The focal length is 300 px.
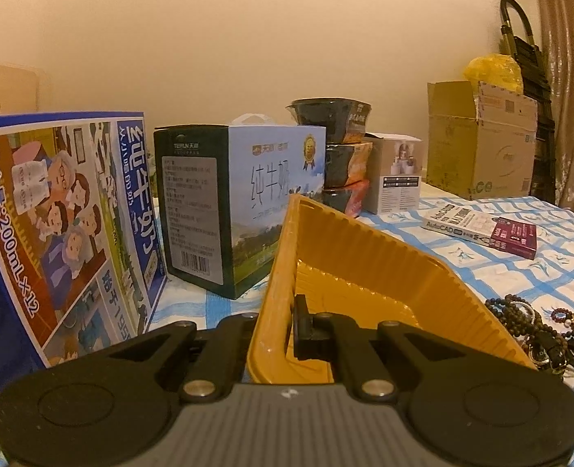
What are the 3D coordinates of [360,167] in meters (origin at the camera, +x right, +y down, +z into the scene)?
(0.161, -0.143, 0.642)

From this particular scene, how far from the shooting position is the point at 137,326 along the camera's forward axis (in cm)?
26.8

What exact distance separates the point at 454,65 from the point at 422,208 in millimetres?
1040

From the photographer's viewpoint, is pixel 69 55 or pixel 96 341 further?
pixel 69 55

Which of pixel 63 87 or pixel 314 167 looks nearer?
pixel 314 167

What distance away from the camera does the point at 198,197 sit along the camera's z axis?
336 millimetres

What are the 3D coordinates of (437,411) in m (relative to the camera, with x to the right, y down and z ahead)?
(0.030, 0.036, 0.047)

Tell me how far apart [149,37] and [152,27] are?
0.137 feet

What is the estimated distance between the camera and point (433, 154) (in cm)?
103.8

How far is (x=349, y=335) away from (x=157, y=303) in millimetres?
317

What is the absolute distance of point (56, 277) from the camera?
0.140m

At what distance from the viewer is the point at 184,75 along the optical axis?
1.014 m

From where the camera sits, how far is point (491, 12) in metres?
1.112

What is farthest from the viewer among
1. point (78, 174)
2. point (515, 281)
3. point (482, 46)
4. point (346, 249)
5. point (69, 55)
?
point (482, 46)

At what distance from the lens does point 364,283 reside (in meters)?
0.339

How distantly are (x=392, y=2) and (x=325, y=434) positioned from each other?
5.095ft

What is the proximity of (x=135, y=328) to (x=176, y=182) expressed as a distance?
177 mm

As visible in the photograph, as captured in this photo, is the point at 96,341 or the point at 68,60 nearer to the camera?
the point at 96,341

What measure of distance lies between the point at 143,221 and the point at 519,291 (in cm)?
51.6

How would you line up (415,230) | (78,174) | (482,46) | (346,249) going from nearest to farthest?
(78,174) → (346,249) → (415,230) → (482,46)

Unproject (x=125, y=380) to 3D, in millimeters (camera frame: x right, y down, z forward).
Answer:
(-37, 34, 57)

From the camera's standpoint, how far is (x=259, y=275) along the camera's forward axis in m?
0.397

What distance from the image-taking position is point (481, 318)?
224mm
